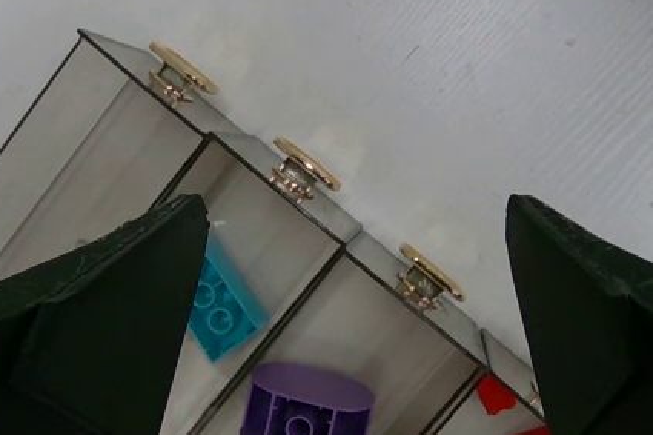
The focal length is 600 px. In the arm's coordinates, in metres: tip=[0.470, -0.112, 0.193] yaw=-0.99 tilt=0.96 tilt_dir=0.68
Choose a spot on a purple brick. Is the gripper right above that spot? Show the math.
Purple brick: pixel (306, 415)
Going straight down, the gripper lands at: (408, 192)
Error right in the picture ~ -0.046 m
Error up in the picture ~ -0.104 m
Picture right, in the arm's axes = (cos(yaw), sin(yaw)) = (cos(-0.99), sin(-0.99)) = (0.549, -0.836)
Picture up, in the arm's axes = (-sin(yaw), cos(yaw)) = (0.836, 0.549)
Move = error right * picture right + error up * picture up = -0.046 * (0.549, -0.836) + (-0.104) * (0.836, 0.549) = (-0.112, -0.019) m
New position = tip + move = (0.470, -0.112) + (-0.112, -0.019) = (0.358, -0.131) m
Length of the move = sqrt((-0.112)**2 + (-0.019)**2) = 0.114 m
Lined up (within 0.02 m)? 0.114 >= 0.02, so no
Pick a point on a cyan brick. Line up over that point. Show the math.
Cyan brick: pixel (223, 297)
Going straight down, the gripper lands at: (408, 192)
Error right in the picture ~ -0.094 m
Error up in the picture ~ -0.053 m
Picture right, in the arm's axes = (cos(yaw), sin(yaw)) = (cos(-0.99), sin(-0.99)) = (0.549, -0.836)
Picture up, in the arm's axes = (-sin(yaw), cos(yaw)) = (0.836, 0.549)
Move = error right * picture right + error up * picture up = -0.094 * (0.549, -0.836) + (-0.053) * (0.836, 0.549) = (-0.096, 0.049) m
New position = tip + move = (0.470, -0.112) + (-0.096, 0.049) = (0.374, -0.063) m
Length of the move = sqrt((-0.096)**2 + 0.049**2) = 0.108 m
Lined up already (within 0.02 m)? 0.108 >= 0.02, so no
